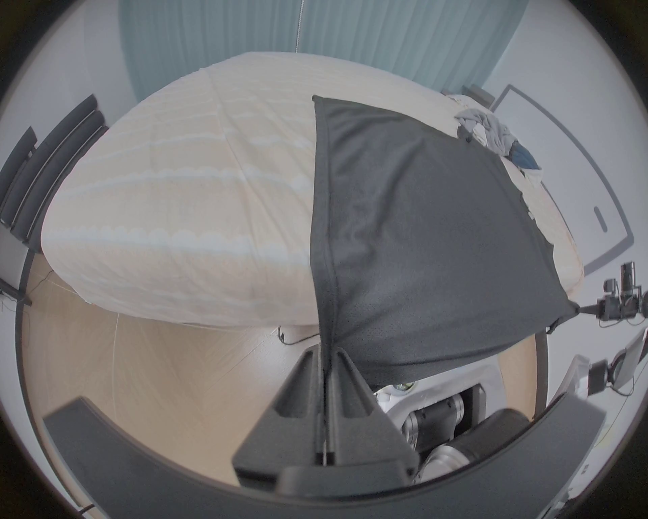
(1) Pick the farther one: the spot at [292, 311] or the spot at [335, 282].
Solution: The spot at [292, 311], it's more distant.
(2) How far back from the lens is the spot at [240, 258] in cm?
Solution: 13.2 cm or so.
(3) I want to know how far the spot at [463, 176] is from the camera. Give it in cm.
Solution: It's about 24.1 cm away.
